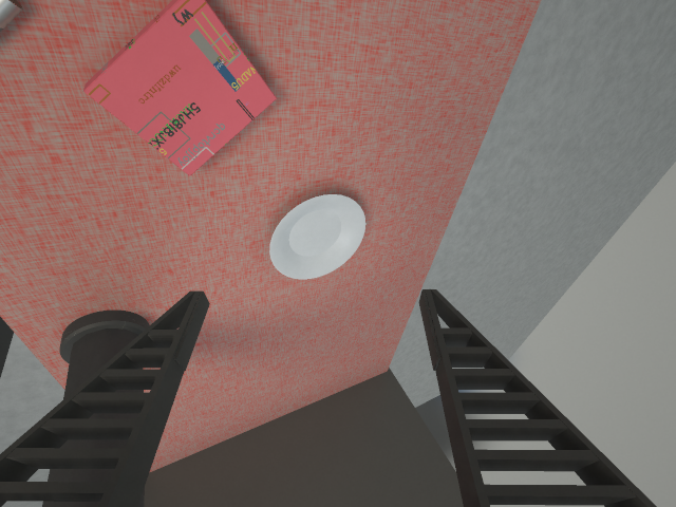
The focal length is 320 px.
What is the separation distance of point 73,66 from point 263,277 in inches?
11.55

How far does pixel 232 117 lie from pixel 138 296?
0.247m

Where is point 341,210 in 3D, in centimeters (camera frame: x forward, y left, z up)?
(42.9, -0.5, 5.8)

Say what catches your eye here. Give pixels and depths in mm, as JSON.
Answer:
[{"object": "box", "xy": [183, 85], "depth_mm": 251}, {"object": "plate", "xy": [317, 237], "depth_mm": 446}]

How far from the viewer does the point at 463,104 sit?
419mm

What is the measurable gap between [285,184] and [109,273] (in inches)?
8.52

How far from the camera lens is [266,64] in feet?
0.947

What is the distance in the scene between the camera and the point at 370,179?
0.428 meters

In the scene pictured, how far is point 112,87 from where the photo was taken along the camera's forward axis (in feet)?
0.764

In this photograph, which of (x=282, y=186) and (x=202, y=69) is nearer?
(x=202, y=69)

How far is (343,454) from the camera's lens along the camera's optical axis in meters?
0.727

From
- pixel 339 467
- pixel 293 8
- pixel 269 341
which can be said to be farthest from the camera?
pixel 339 467

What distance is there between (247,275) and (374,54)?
307 mm

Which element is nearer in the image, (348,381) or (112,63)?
(112,63)

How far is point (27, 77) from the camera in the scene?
0.227 metres

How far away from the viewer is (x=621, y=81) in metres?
1.959

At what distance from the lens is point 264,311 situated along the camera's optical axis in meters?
0.501

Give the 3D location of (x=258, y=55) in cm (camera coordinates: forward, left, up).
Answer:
(28.1, 7.1, 17.6)
